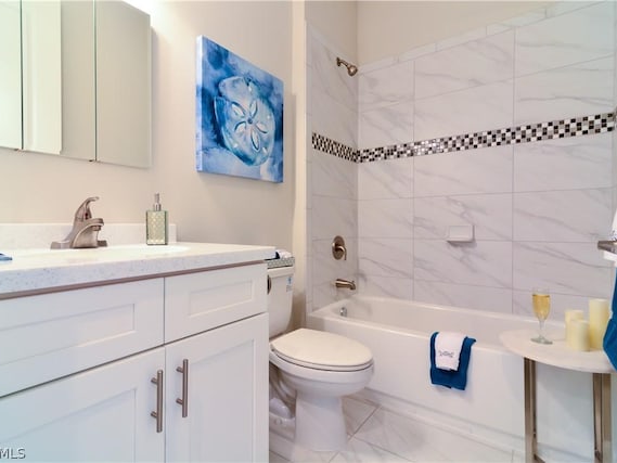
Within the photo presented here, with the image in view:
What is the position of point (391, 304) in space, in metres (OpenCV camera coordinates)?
(0.62, 0.54, 2.44)

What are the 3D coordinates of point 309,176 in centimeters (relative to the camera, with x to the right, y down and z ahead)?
(0, -36, 211)

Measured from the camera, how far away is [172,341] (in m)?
0.74

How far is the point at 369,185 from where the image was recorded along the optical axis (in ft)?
8.50

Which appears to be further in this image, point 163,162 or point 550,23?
point 550,23

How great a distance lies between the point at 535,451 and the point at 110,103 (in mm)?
2189

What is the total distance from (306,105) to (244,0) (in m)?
0.65

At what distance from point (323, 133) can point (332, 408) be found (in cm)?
167

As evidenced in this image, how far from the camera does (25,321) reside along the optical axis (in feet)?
1.66

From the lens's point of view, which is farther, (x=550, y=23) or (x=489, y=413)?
(x=550, y=23)

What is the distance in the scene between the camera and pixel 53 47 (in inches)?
39.4

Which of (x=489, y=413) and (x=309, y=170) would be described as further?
(x=309, y=170)

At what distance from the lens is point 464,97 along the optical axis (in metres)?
2.23

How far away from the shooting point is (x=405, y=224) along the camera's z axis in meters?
2.45

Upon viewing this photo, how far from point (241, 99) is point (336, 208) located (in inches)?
40.7

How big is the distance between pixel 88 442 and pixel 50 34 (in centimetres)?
117

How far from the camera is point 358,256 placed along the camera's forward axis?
2.63m

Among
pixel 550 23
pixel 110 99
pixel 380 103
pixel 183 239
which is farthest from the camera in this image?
pixel 380 103

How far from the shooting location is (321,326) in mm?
2015

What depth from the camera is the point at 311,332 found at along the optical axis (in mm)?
1691

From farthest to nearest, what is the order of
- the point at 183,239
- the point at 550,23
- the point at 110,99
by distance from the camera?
the point at 550,23
the point at 183,239
the point at 110,99

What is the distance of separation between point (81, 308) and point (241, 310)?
1.42 feet

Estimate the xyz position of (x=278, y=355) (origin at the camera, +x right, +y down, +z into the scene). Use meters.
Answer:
(-0.14, 0.56, 1.45)
